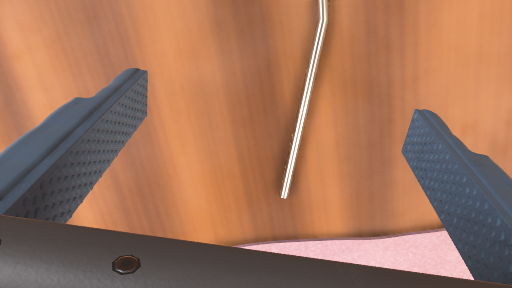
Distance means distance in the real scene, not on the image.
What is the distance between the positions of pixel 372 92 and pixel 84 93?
0.166 metres

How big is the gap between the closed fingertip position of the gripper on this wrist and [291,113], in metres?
0.038

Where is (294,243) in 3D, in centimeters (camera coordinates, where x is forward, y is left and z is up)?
(28.1, -2.6, -6.6)

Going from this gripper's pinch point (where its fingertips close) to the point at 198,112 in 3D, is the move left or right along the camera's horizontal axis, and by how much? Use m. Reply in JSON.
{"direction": "left", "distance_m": 0.045}

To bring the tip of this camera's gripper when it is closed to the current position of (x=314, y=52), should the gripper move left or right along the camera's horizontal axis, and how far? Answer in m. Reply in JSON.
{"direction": "right", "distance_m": 0.020}

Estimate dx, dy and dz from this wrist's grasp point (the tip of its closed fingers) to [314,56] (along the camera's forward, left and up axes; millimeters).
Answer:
(15, -20, 31)

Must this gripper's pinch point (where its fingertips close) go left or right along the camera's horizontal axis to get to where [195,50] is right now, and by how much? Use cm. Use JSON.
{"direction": "left", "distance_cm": 4.4}

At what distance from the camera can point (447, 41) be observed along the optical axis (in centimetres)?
22.1

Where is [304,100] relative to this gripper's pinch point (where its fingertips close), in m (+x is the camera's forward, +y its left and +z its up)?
(0.026, -0.016, 0.008)

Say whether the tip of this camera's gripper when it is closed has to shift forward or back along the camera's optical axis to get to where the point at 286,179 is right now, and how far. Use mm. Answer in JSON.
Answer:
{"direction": "forward", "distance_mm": 50}

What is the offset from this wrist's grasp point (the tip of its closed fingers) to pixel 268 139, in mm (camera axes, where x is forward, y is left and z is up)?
(45, 3, -13)

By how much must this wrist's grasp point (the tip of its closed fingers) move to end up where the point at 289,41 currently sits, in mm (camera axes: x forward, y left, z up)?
(18, -7, 39)

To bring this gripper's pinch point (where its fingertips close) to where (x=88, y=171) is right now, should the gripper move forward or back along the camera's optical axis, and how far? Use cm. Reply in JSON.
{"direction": "back", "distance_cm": 6.4}

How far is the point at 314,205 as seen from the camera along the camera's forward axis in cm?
27.1

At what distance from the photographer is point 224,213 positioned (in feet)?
0.911

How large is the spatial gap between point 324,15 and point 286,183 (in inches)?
3.98

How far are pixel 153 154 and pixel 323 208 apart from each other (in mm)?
113

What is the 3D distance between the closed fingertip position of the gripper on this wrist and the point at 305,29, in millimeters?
50

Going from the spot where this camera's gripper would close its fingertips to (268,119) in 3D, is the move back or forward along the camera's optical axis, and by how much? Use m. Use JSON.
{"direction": "forward", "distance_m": 0.039}

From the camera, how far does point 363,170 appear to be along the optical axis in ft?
0.846
